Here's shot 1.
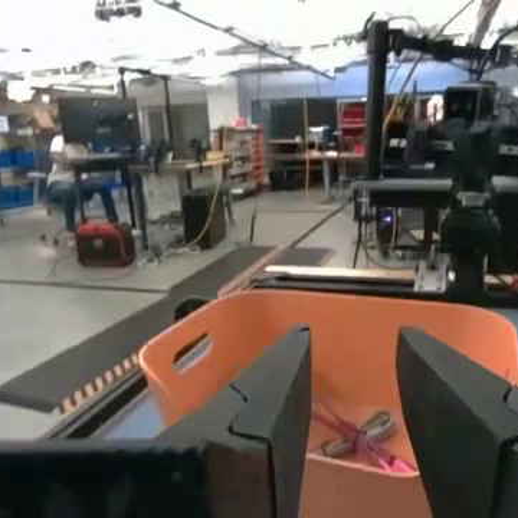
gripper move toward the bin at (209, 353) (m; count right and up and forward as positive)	-0.11, -0.18, +0.29
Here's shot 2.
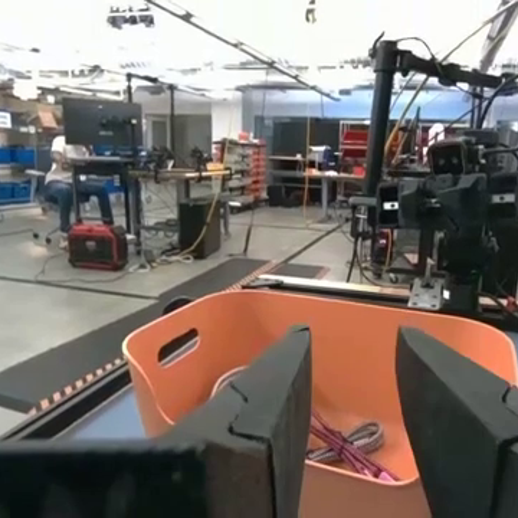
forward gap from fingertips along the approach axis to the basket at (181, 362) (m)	0.26
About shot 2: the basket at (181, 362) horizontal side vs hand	left
